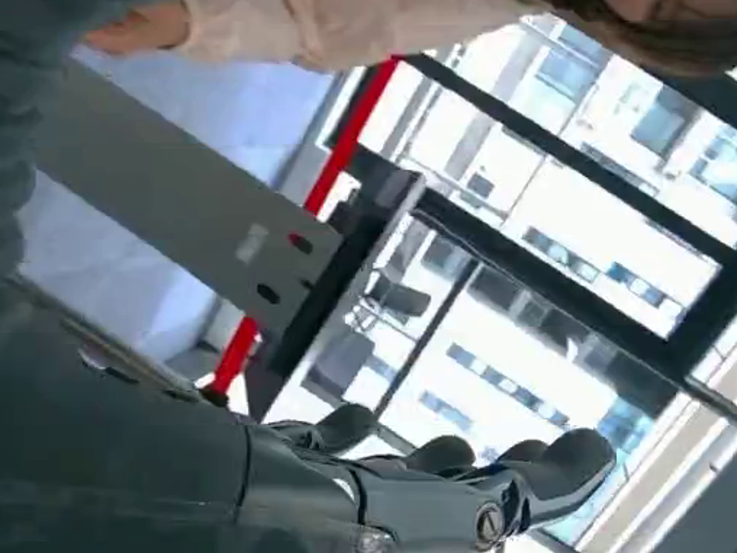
Checking the point at (234, 96) against the point at (531, 111), the one with less depth is the point at (234, 96).
In camera coordinates, the point at (655, 209) has a depth of three hundred one centimetres.
Looking through the camera, the point at (626, 524) is about three hundred forty-five centimetres away.
The depth of the point at (534, 267) is three hundred twenty-nine centimetres.
